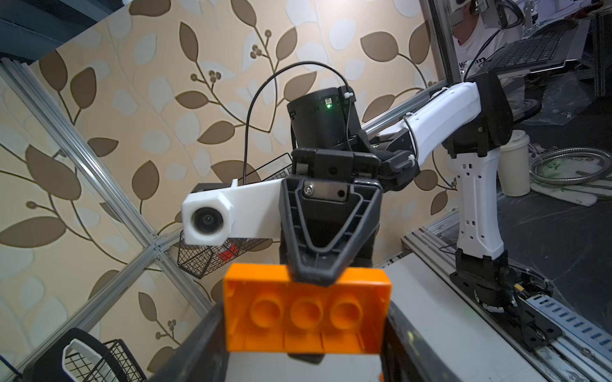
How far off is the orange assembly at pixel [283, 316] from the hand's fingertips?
About 1.6 cm straight-line.
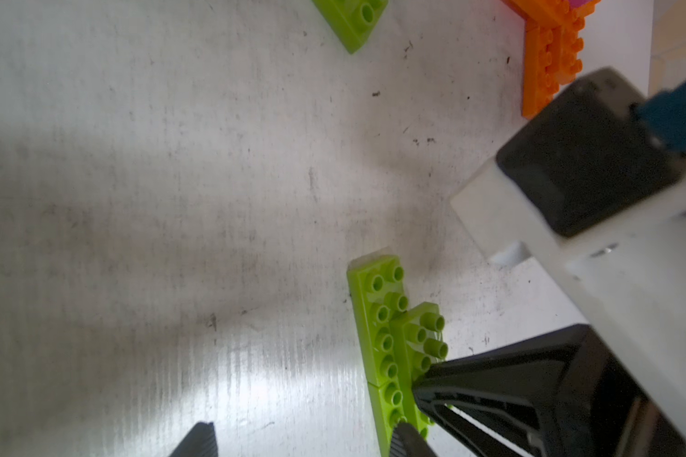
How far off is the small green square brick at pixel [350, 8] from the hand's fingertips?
About 17.2 cm straight-line.
